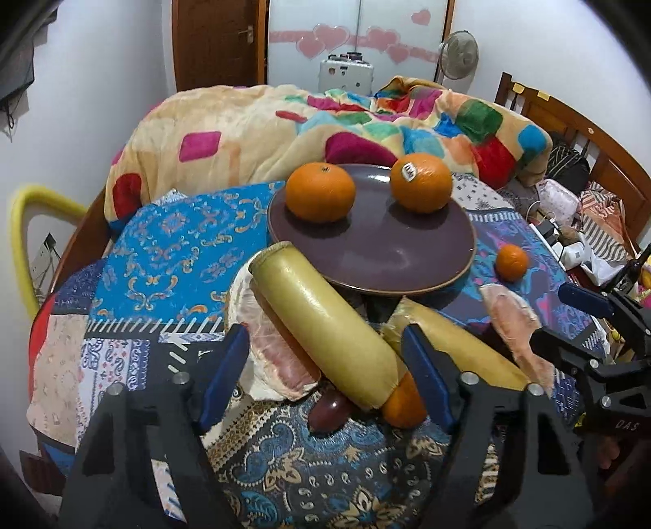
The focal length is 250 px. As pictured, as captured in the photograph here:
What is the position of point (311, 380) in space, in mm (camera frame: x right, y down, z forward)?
(-8, 67, 130)

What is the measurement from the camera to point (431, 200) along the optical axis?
0.712ft

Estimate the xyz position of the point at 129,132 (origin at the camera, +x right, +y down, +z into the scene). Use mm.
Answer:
(-1470, -969, 1239)

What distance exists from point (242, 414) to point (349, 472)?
0.069m

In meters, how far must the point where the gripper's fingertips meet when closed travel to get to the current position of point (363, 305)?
0.053

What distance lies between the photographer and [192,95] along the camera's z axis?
0.517m

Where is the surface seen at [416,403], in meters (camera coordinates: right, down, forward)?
(0.044, 0.069, 0.103)

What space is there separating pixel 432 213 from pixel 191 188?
427 millimetres

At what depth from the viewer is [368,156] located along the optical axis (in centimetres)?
42.7

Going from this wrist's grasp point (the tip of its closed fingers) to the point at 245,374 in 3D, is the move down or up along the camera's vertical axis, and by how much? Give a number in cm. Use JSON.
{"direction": "down", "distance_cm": 2.6}

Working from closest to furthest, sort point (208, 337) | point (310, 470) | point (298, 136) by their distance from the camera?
point (310, 470)
point (208, 337)
point (298, 136)

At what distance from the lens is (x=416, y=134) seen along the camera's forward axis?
547 millimetres

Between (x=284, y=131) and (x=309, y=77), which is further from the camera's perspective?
(x=309, y=77)

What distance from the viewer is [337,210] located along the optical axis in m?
0.208

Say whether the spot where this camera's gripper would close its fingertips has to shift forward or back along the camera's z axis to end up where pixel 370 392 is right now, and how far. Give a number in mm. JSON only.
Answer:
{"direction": "back", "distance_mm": 22}

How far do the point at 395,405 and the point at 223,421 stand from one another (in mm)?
96

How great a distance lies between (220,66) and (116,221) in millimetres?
2269

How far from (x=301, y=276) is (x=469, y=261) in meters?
0.135

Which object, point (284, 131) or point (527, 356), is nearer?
point (527, 356)

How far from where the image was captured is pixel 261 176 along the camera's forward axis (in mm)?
423

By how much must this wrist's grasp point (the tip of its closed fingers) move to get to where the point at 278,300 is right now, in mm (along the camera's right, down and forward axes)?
(-26, -14, 5)

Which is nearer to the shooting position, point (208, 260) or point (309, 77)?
point (208, 260)

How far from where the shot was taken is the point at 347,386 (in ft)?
0.374

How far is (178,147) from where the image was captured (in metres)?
0.431

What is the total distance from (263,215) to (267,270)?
11.7 centimetres

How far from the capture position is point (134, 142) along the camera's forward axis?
428 mm

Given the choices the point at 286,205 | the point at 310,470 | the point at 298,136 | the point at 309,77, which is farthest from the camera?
the point at 309,77
